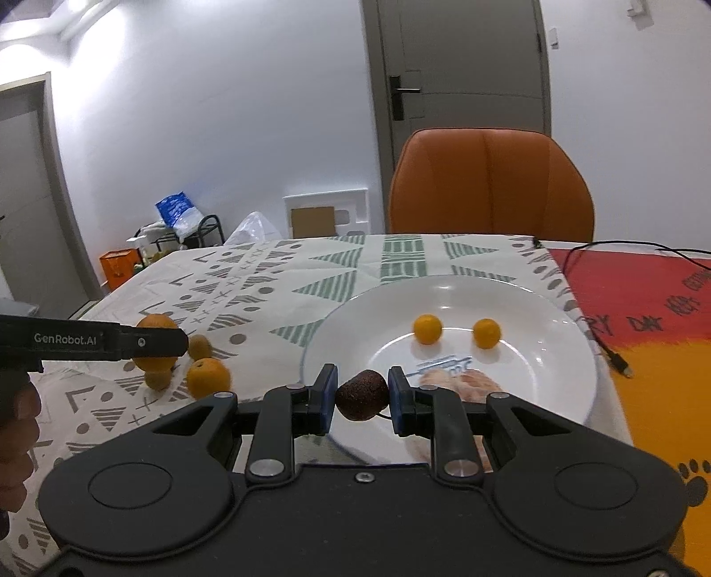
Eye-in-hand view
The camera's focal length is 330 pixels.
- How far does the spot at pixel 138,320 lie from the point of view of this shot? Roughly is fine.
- I'd estimate 37 cm.
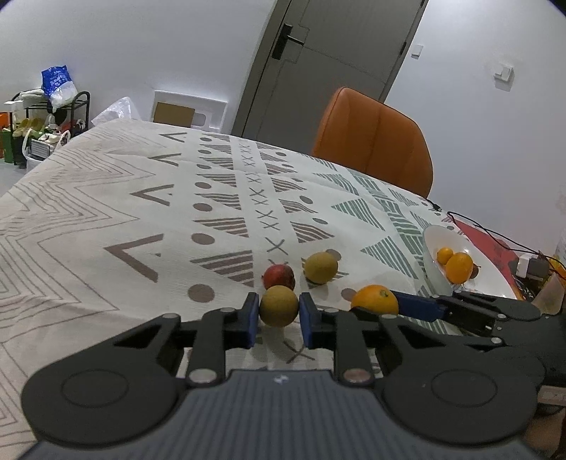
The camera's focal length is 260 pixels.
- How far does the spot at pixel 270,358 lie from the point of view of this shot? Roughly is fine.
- I'd estimate 15 cm.
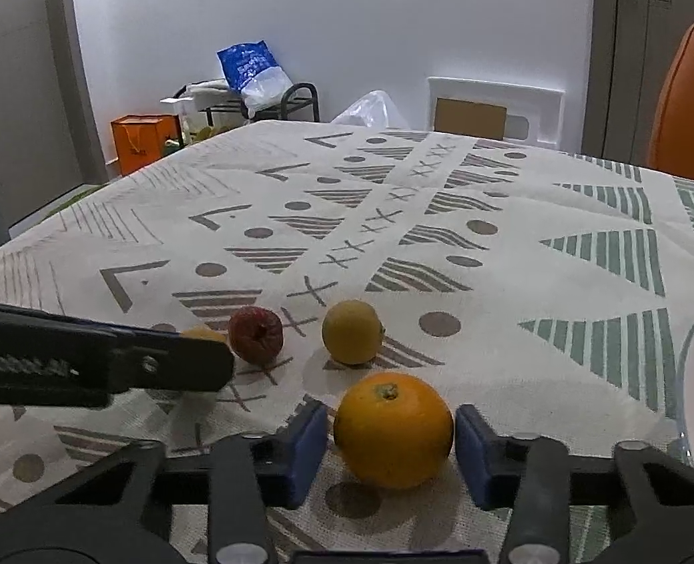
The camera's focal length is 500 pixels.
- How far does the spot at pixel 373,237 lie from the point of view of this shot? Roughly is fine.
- I'd estimate 29 cm.
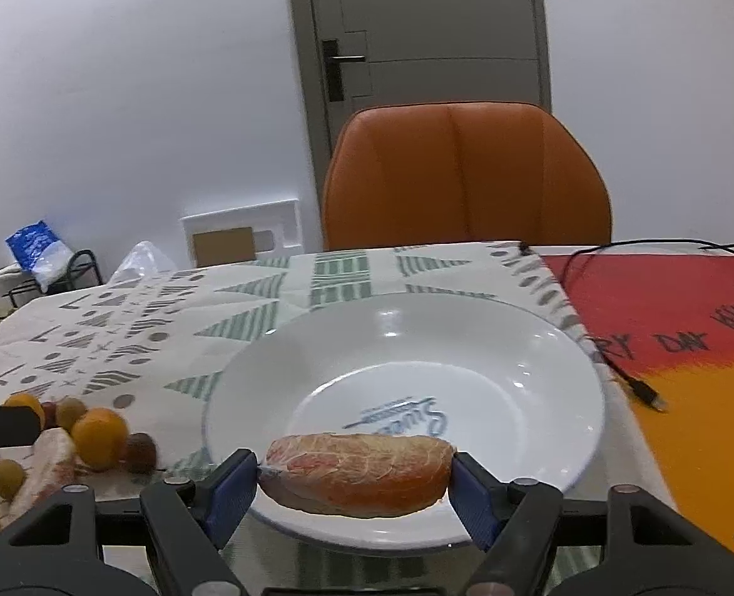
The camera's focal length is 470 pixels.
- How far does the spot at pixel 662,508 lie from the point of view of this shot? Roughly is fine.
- I'd estimate 7 cm.
